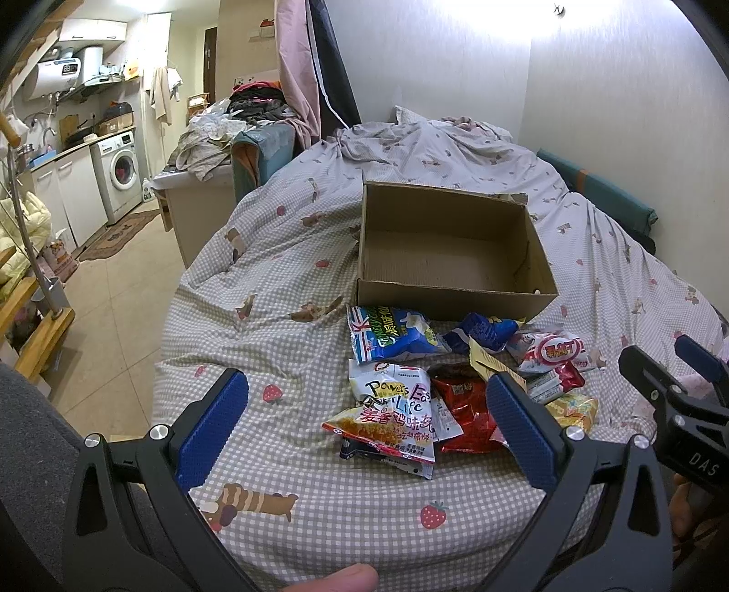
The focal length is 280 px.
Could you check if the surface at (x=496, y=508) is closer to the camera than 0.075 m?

No

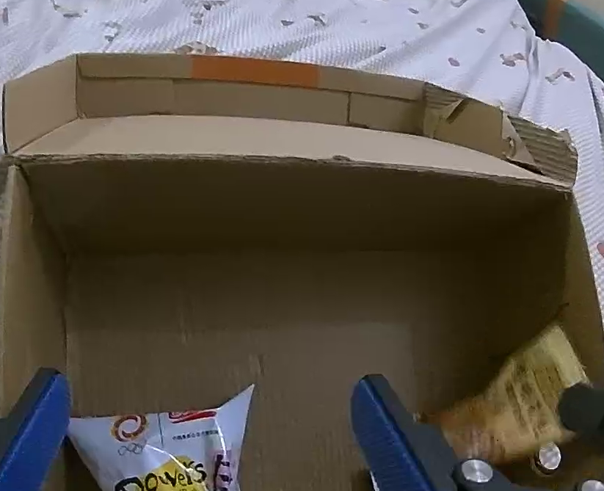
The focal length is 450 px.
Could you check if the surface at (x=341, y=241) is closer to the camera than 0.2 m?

No

